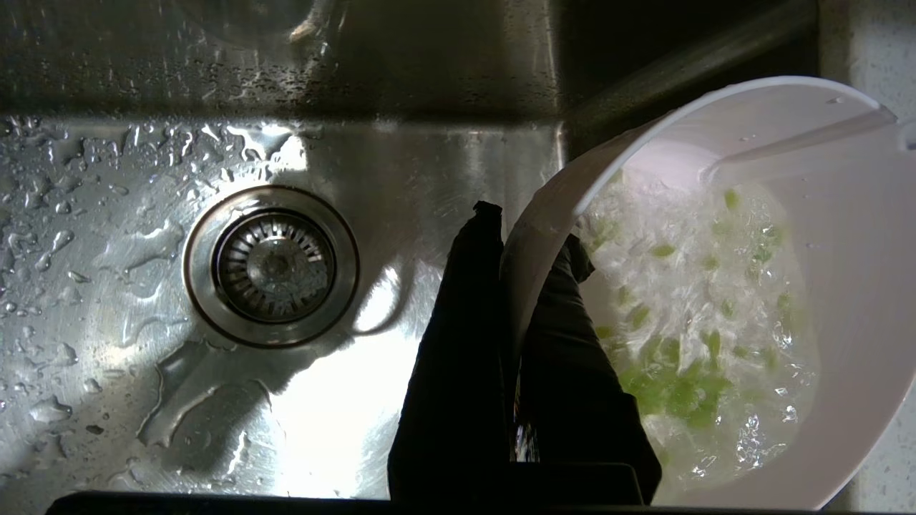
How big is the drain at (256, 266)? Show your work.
Physical span ≈ 11.3 cm
Endpoints: (184, 266), (357, 266)
Span in pixels = 357 - 184 = 173 px
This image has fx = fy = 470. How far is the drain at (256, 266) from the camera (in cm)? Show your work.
Depth = focal length * physical span / span in pixels = 470 * 11.3 / 173 = 30.7 cm
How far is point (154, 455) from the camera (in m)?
0.306
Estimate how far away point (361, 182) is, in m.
0.339
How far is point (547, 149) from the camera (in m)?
0.371
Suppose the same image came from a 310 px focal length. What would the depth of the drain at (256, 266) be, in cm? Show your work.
Depth = focal length * physical span / span in pixels = 310 * 11.3 / 173 = 20.2 cm
